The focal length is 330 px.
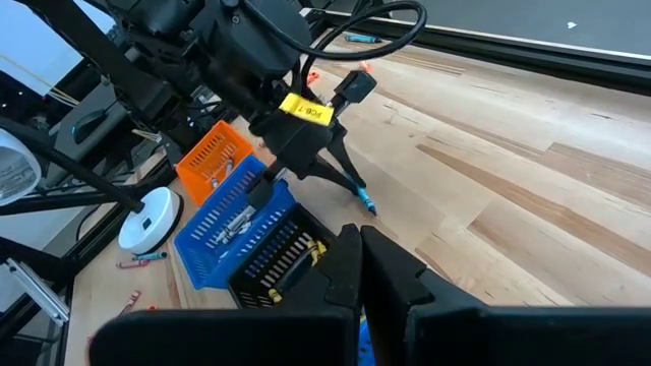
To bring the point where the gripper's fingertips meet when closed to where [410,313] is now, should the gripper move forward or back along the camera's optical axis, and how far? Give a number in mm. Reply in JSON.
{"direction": "back", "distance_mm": 52}

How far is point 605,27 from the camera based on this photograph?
1.097 feet

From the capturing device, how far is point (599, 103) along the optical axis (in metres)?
0.298

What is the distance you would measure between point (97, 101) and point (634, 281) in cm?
138.3

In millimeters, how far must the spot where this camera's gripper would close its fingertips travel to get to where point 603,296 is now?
217

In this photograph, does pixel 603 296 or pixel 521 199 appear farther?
pixel 521 199

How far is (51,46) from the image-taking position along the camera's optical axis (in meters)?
2.332

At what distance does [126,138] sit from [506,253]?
1.035 metres

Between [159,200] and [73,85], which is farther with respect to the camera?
[73,85]

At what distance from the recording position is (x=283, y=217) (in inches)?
13.87

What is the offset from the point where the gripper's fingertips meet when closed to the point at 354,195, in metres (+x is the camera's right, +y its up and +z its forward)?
(0.016, 0.003, 0.281)

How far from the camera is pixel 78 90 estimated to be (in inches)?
100.21

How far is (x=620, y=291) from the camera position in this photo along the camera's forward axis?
220 mm

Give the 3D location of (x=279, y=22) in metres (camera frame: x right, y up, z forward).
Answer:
(-0.040, 0.120, 0.246)

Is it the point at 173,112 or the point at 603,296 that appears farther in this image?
the point at 173,112

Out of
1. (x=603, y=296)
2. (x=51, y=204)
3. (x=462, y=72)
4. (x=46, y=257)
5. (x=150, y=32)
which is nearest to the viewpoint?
(x=603, y=296)

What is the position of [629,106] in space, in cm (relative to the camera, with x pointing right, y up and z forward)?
(25.8, 6.6, 28.3)

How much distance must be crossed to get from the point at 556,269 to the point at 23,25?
3192 millimetres

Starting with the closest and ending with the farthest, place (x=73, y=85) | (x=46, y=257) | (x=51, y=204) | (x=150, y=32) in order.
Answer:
(x=150, y=32), (x=51, y=204), (x=46, y=257), (x=73, y=85)

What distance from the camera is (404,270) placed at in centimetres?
7.2

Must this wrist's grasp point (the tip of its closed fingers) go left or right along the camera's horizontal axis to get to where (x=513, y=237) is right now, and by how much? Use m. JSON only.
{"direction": "right", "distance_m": 0.141}

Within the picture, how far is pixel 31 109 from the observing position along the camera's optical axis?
8.510ft

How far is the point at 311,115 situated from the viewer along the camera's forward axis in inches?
11.10

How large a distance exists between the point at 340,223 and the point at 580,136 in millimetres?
245

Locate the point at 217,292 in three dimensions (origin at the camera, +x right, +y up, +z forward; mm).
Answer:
(-147, -141, 421)

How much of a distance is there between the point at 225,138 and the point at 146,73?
16.7 cm

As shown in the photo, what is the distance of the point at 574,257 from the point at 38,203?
0.744 m
